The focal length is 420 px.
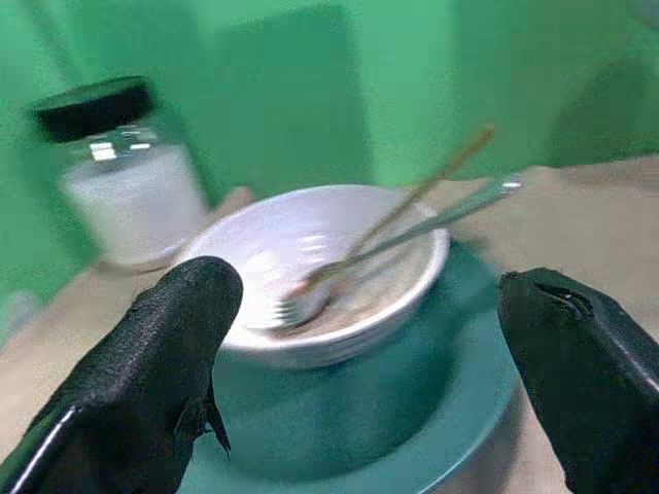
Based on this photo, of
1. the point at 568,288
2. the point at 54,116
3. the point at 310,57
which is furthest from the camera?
the point at 310,57

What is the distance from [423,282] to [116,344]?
6.45 inches

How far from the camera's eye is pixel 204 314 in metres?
0.08

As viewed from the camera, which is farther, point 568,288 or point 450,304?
point 450,304

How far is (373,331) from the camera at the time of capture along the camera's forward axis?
0.21 metres

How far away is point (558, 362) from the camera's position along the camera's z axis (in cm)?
7.7

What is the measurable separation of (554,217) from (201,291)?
316 mm

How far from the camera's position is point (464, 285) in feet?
0.79

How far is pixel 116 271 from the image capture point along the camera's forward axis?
1.236 ft

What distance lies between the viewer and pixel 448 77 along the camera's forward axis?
0.36m

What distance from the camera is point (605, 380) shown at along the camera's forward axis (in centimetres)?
6.5

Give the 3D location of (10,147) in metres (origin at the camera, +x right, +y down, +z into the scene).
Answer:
(-0.257, -0.079, 0.332)

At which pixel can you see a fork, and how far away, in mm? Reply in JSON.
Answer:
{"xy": [389, 244], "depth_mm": 256}

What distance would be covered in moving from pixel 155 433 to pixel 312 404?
16.2 centimetres

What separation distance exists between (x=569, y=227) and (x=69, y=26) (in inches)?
17.63

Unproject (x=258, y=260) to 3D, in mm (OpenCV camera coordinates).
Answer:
(-50, 10, 282)

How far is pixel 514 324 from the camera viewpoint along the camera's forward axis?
93 millimetres

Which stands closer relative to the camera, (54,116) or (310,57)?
(54,116)
